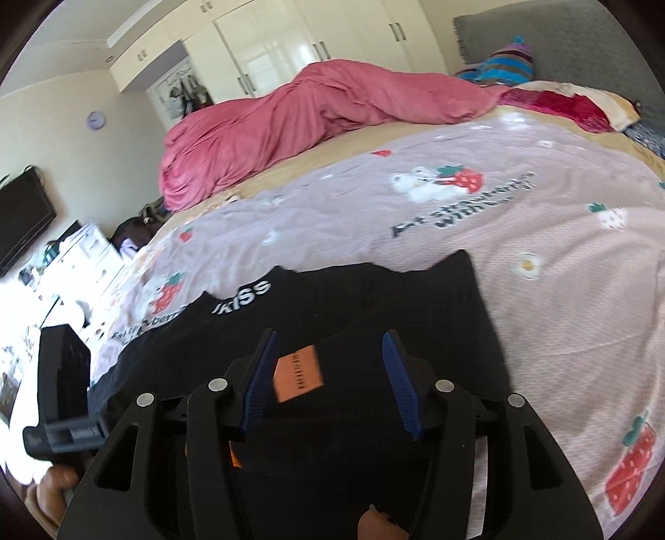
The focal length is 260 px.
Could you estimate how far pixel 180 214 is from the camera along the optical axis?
1.15 metres

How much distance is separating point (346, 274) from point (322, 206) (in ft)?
0.71

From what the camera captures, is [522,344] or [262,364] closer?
[262,364]

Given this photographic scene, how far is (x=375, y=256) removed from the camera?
287 millimetres

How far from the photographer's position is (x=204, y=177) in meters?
1.05

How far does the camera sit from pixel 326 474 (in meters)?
0.12

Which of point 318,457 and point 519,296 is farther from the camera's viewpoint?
point 519,296

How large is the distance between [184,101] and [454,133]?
3.32 meters

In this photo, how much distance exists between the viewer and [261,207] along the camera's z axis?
57.0 centimetres

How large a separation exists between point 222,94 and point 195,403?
9.298ft

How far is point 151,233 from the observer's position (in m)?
1.58

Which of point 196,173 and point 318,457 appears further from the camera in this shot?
point 196,173

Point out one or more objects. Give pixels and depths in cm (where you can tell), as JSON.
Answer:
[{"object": "pink duvet", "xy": [311, 112], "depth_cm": 95.0}, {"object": "pink strawberry-print sheet", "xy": [519, 216], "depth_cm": 22.9}, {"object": "wall TV", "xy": [20, 219]}]

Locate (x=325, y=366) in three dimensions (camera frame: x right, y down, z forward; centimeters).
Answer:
(-0.4, 7.4, 19.4)

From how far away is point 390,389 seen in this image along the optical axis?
0.16 metres

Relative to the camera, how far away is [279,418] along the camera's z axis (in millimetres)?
171

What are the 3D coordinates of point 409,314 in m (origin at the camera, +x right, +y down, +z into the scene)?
(0.062, 0.033, 0.193)

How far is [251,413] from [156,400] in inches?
1.30
